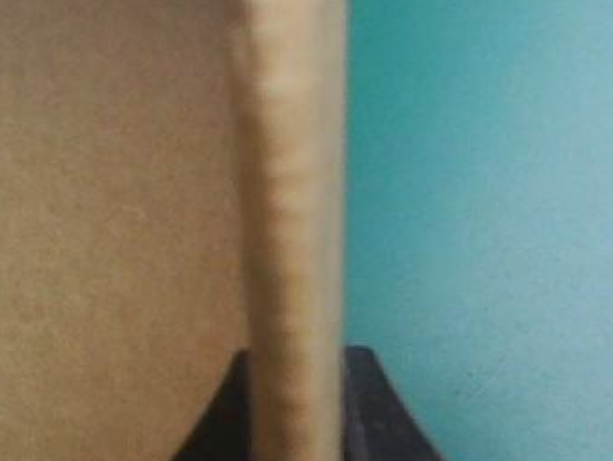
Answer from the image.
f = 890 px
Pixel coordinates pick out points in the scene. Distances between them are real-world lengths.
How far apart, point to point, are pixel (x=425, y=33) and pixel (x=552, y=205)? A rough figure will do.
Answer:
Around 113 millimetres, point to point.
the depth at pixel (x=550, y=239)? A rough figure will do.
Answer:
Pixel (x=550, y=239) sits about 411 millimetres away.
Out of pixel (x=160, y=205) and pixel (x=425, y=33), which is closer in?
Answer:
Should be pixel (x=160, y=205).
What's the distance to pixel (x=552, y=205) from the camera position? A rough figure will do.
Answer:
It's 415 millimetres away.
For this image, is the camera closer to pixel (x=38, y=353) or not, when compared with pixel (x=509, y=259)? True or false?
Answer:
True.
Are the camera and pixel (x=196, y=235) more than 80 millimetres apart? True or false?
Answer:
True.
